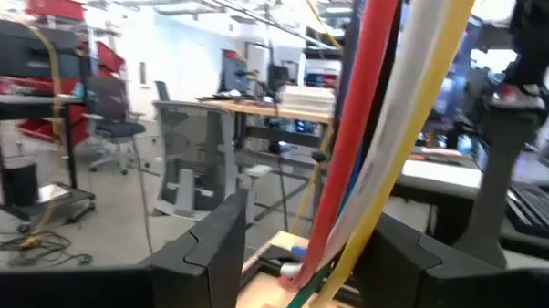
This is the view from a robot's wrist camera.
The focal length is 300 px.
How far off is the spot at pixel x=253, y=159 from whoever took this picture? I need it in m. Digits only. 3.26
Please tell me whether the spot at pixel x=97, y=228 or the spot at pixel x=514, y=207 is farther from the camera. spot at pixel x=97, y=228
Is the gap between the camera and the spot at pixel x=290, y=148 smaller than 7.2 metres? (yes/no) yes
Give me the direct distance from the spot at pixel x=97, y=228 to the spot at pixel x=253, y=159. I need it in m. Digits only. 1.61
Estimate the camera's range to the spot at pixel x=107, y=41. I need it in m. Digits only. 3.61
depth from camera for the spot at pixel x=129, y=244
I need it in m. Digits only. 2.13
Report the depth value at the spot at pixel x=512, y=78. I need it in m. Digits only. 0.41
